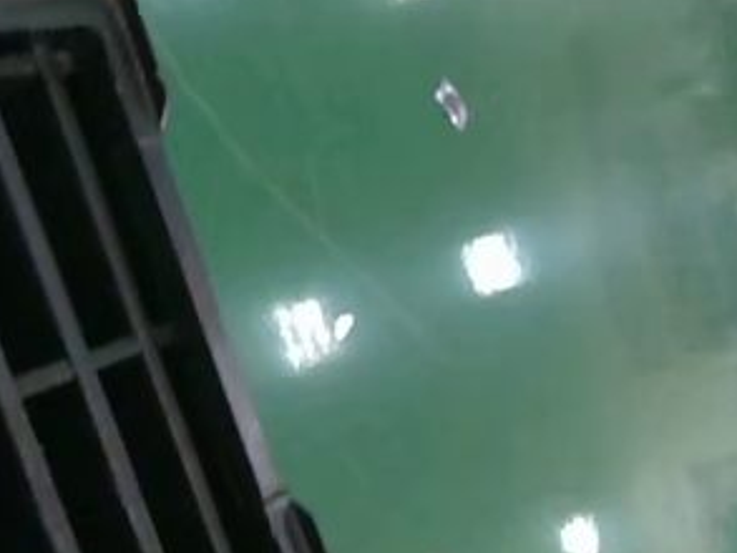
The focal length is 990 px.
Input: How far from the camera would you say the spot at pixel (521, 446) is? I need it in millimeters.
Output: 2263mm.
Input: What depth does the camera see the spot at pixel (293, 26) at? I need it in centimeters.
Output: 191.5cm.
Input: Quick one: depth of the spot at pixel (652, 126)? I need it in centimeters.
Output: 329.7cm.
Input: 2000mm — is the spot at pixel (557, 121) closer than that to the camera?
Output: No.
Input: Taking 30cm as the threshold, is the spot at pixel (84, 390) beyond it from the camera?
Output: Yes.
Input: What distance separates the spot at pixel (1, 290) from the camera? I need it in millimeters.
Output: 448mm.
